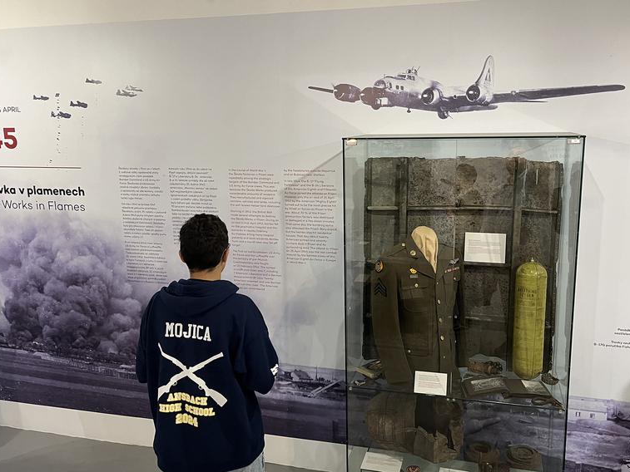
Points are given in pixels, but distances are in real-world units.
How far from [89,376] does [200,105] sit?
6.64 feet

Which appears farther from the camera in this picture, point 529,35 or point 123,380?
point 123,380

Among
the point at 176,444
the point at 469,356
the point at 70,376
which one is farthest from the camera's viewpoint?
the point at 70,376

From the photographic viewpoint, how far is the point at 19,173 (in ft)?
12.3

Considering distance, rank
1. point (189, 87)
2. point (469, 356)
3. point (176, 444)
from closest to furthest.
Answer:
point (176, 444) → point (469, 356) → point (189, 87)

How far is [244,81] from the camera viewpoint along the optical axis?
10.4 ft

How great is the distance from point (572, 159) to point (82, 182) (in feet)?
9.49

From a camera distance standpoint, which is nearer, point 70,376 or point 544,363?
point 544,363

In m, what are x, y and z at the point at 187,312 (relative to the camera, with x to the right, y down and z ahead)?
(-0.47, 0.28, 2.06)

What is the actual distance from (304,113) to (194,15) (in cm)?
85

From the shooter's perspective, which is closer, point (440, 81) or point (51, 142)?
point (440, 81)

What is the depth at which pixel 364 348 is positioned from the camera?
274 centimetres

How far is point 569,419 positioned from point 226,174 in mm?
2377

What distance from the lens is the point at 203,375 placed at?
2.08 m

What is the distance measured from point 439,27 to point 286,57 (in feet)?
2.77

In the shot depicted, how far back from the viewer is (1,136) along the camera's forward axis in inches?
147

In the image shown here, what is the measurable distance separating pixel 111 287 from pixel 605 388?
9.94 ft

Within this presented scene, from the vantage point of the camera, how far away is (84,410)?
3924mm

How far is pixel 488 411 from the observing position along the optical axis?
2596 mm

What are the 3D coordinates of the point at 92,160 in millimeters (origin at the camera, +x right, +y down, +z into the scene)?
(-1412, -480, 3577)

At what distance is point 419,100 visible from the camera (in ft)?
9.47

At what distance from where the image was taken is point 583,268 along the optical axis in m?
2.82

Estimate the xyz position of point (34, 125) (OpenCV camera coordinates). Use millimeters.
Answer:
(-1805, -716, 3633)
